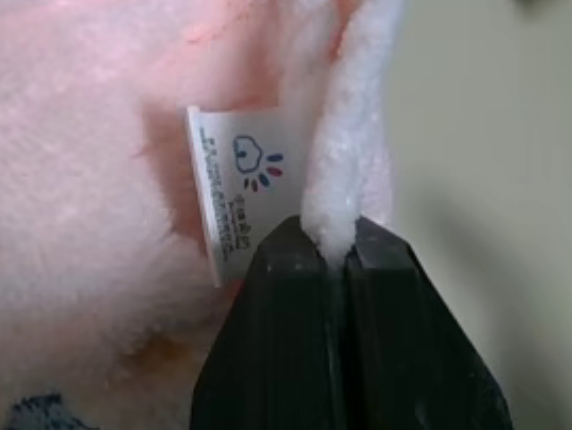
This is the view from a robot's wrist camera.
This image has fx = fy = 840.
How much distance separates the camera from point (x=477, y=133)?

36.0 cm

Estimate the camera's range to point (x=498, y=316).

34.7 cm

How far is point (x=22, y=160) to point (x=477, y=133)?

27.4 cm

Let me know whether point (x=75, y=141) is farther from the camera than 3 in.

Yes

